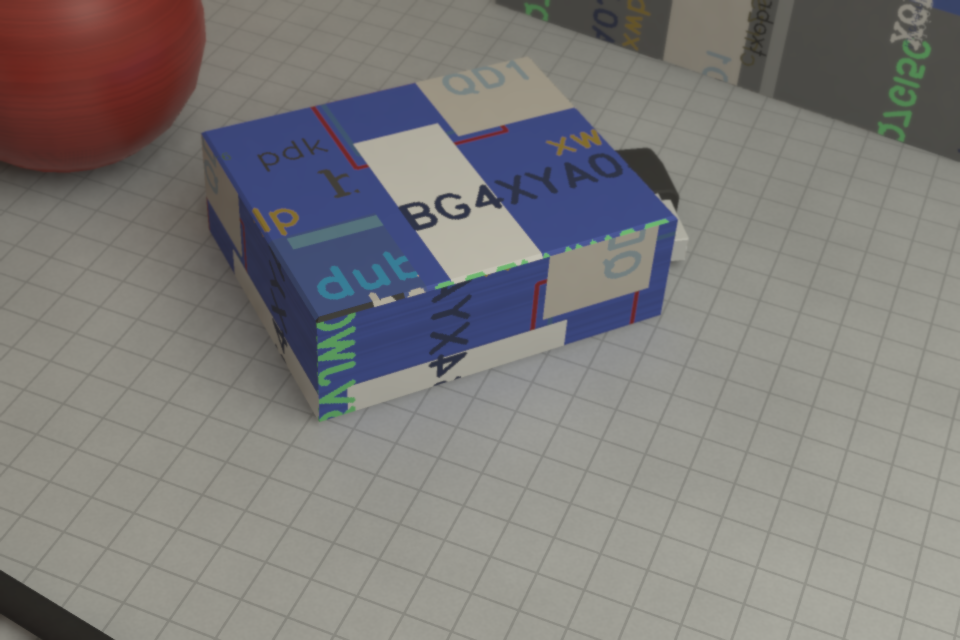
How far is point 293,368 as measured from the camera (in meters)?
0.322

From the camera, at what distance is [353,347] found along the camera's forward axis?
305 millimetres

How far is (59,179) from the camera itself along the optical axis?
37.0 cm

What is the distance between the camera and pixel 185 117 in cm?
39.2

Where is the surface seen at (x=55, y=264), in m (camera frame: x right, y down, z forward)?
(-0.097, -0.013, 0.347)

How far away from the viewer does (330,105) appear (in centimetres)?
34.9

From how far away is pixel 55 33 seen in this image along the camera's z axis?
329 millimetres

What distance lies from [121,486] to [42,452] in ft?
0.062

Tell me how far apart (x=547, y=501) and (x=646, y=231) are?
63 millimetres

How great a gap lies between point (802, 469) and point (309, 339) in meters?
0.104

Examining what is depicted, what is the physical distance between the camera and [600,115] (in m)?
0.403

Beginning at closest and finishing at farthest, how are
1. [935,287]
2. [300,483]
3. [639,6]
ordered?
[300,483] < [935,287] < [639,6]

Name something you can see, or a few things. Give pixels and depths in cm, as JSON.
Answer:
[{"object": "box", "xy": [432, 232], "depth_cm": 31.7}]

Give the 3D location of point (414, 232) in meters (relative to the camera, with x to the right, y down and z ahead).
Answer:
(-0.014, -0.018, 0.317)

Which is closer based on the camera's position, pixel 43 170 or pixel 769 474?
pixel 769 474

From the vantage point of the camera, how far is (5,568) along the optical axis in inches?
11.16

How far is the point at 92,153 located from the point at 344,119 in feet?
0.195

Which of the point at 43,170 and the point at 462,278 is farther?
the point at 43,170
